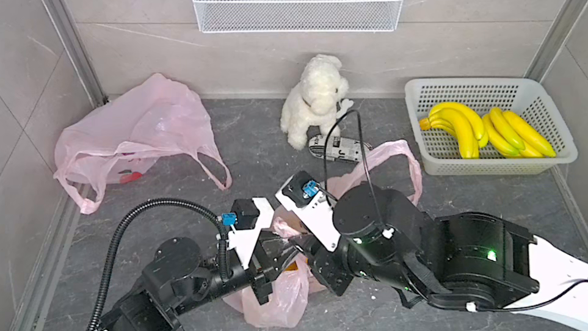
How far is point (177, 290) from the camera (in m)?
0.535
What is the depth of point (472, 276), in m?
0.386
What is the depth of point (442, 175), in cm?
106.4
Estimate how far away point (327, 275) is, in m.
0.512
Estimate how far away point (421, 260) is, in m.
0.407
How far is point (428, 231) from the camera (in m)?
0.429
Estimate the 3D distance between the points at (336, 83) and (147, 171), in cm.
49.6
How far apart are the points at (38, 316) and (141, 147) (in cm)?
39.0
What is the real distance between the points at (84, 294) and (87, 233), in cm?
14.2
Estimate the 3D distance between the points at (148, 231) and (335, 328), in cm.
44.9
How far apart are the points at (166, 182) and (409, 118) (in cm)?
59.4
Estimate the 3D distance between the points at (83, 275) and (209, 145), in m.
0.383
